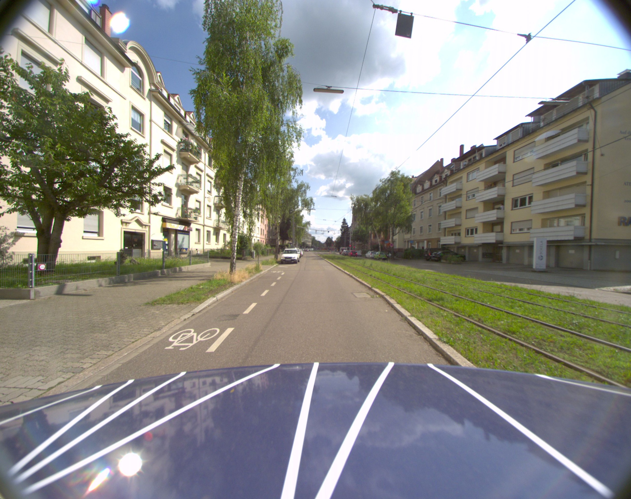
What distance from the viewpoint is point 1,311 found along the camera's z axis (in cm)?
499

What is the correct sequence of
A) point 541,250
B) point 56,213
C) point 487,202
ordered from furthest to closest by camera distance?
point 487,202 > point 541,250 > point 56,213

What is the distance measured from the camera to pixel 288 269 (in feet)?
55.6

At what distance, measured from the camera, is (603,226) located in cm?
1863

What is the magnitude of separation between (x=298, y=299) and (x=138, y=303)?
14.6 feet

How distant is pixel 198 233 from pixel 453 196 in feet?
129

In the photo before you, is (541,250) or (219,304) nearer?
(219,304)

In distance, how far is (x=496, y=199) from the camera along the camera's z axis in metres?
28.9

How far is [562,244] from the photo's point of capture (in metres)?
20.6

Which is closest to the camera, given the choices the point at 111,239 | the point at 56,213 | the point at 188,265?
the point at 56,213

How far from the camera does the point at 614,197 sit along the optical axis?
18.7 metres

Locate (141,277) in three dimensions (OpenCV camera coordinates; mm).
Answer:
(-7193, 1030, 9116)

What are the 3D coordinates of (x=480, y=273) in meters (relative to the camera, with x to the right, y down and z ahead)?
(13.52, 1.78, 18.34)

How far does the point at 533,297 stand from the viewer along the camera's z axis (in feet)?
26.8

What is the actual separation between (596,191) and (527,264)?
8.62 m

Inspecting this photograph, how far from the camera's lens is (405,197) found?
36728 millimetres

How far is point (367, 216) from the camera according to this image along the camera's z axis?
146 ft

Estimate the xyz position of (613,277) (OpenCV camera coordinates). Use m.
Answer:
(20.31, 1.78, 15.19)

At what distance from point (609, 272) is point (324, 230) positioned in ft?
162

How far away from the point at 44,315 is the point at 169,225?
16794 millimetres

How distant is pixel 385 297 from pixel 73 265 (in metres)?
14.1

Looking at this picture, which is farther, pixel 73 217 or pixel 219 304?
pixel 73 217

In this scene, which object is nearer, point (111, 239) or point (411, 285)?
point (411, 285)
